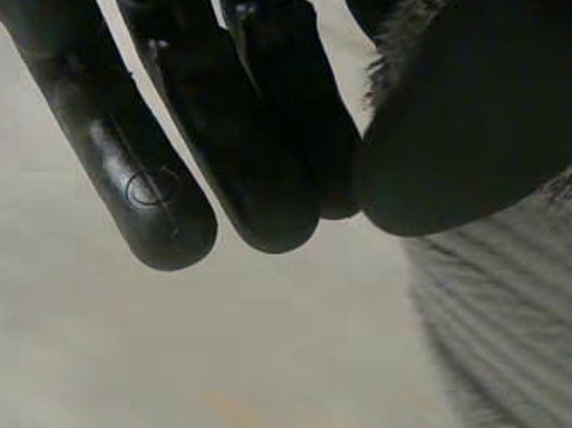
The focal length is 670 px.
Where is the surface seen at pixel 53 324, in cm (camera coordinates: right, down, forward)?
(-19.1, 9.3, 56.9)

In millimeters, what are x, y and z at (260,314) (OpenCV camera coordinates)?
(-19, 79, 524)

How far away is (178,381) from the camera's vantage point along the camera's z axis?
52.7 centimetres

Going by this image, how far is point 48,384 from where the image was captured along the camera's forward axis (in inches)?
21.87

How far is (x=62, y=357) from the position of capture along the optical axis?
22.01 inches

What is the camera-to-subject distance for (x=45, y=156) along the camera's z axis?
0.62 metres

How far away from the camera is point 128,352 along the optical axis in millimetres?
545

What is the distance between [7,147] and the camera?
628 millimetres

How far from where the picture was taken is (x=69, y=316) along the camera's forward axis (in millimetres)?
567

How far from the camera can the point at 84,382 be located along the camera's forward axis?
548 millimetres

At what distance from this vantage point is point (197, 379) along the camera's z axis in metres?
0.52

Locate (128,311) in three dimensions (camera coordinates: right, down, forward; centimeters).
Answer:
(-12.6, 8.0, 55.4)
